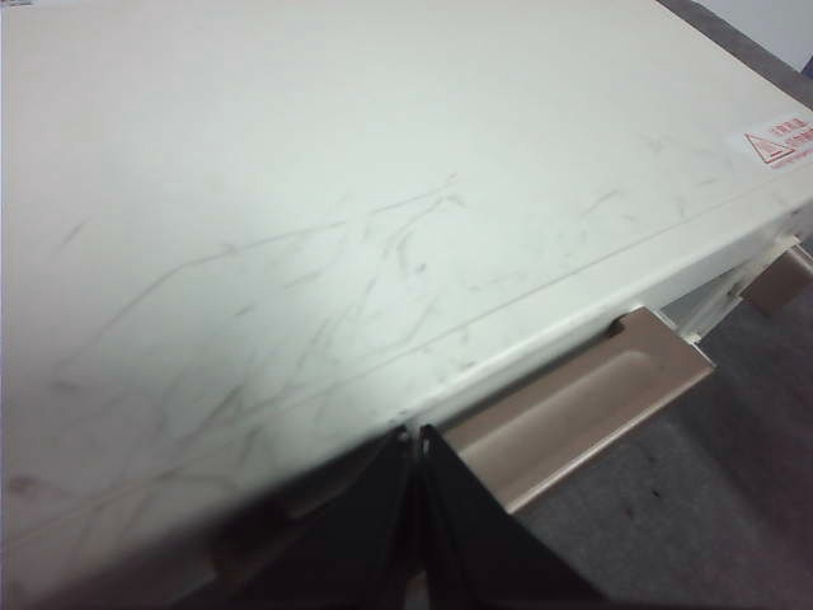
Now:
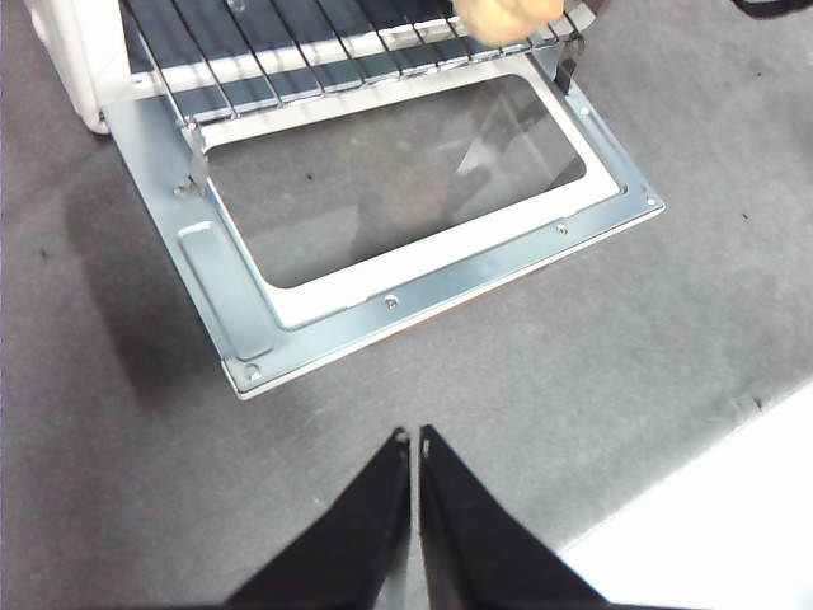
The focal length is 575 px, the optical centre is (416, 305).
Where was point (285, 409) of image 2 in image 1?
out of view
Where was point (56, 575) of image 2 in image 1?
out of view
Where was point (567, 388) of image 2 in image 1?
out of view
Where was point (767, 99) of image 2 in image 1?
out of view
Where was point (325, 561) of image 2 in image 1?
on the gripper
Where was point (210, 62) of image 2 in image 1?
out of view
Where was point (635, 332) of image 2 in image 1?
out of view
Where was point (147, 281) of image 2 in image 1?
out of view
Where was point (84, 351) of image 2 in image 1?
out of view
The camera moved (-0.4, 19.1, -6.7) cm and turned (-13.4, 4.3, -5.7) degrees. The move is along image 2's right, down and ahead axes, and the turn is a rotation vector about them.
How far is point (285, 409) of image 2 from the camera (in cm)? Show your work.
Match in image 1: out of view, so can't triangulate
Depth by eye ≈ 29.4 cm
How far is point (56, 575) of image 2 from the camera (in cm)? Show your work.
Match in image 1: out of view, so can't triangulate
Depth by eye ≈ 23.8 cm
